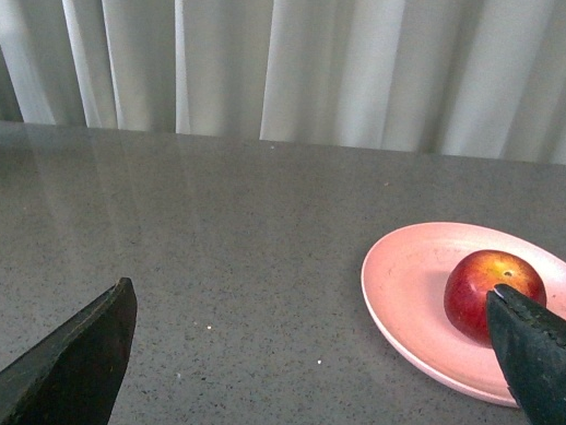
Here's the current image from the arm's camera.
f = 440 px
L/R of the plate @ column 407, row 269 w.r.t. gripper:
Right.
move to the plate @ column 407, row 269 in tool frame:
Right 0.143 m / down 0.226 m / forward 0.295 m.
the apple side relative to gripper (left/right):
Right.
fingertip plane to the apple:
0.214 m.
